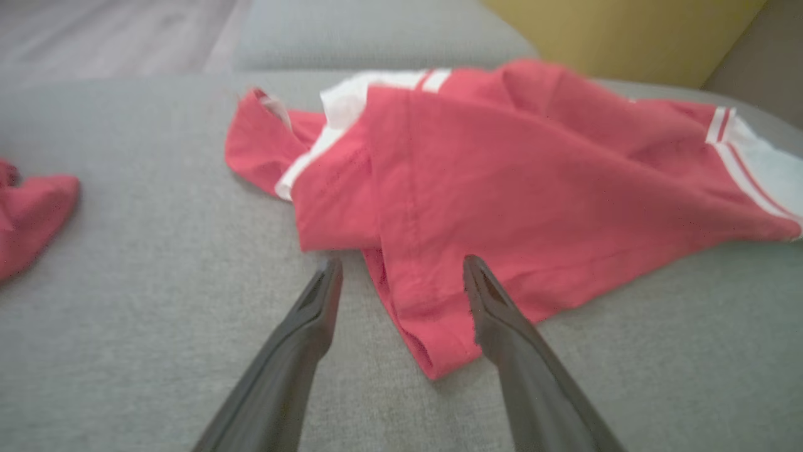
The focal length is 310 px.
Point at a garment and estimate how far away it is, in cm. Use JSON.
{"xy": [502, 189], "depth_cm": 13.4}
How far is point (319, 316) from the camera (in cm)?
8.1
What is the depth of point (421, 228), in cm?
13.6
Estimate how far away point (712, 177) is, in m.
0.215
